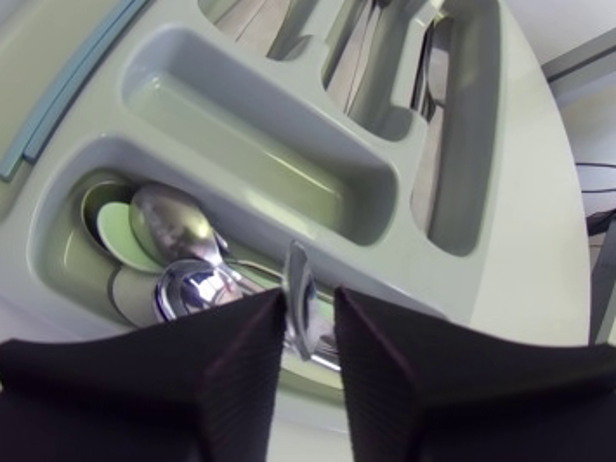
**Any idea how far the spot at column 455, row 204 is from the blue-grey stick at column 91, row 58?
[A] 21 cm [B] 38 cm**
A

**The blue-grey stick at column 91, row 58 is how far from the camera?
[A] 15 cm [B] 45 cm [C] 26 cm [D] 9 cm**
A

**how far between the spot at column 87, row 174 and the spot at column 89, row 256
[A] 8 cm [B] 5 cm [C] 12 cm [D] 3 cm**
D

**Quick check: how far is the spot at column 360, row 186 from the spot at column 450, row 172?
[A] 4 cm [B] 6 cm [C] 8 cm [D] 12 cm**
C

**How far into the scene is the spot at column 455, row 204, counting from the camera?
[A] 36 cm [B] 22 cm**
B

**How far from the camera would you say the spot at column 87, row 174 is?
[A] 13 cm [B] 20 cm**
A

